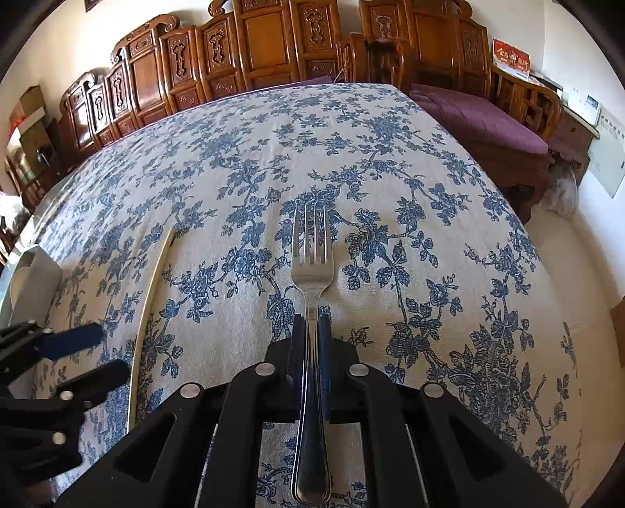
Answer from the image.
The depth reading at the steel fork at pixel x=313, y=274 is 6 inches.
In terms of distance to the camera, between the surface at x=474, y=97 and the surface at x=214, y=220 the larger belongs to the surface at x=474, y=97.
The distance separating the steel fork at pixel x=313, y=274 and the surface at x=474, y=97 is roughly 48 inches.
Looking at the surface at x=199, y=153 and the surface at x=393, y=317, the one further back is the surface at x=199, y=153.
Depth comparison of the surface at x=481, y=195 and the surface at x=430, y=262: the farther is the surface at x=481, y=195.
